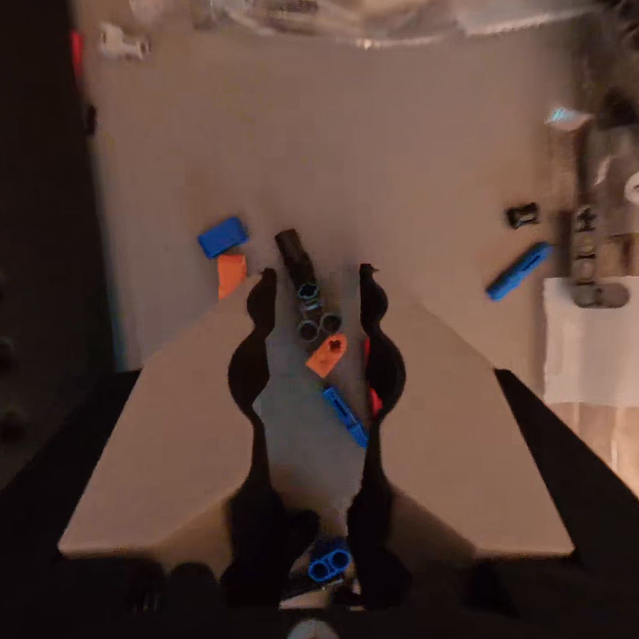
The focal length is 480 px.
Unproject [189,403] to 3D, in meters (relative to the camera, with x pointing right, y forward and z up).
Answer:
(-0.023, 0.085, -0.015)

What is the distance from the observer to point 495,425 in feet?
0.27

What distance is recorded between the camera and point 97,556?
62 millimetres

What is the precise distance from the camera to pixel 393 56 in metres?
0.15

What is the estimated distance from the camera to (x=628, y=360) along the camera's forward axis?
151mm

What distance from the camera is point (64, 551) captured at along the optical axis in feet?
0.20

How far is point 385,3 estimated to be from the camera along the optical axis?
0.490 feet

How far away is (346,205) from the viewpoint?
0.16 m

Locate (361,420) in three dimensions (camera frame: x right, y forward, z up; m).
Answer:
(0.015, 0.165, -0.035)

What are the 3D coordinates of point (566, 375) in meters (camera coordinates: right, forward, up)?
(0.081, 0.156, -0.018)

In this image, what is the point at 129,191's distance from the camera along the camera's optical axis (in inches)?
6.33

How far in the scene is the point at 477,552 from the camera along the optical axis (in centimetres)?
6.2
